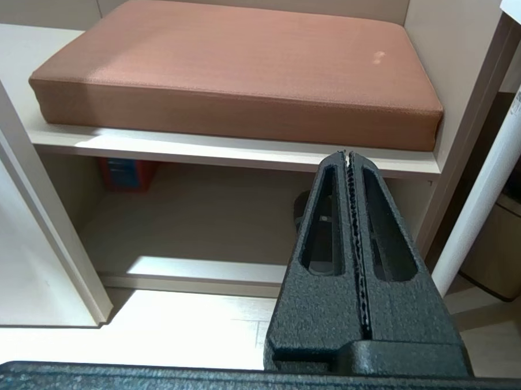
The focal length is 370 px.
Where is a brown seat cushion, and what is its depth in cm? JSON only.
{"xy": [186, 68], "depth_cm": 63.5}
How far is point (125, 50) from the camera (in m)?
0.666
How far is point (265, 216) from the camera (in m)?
0.985
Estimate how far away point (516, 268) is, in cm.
85.0
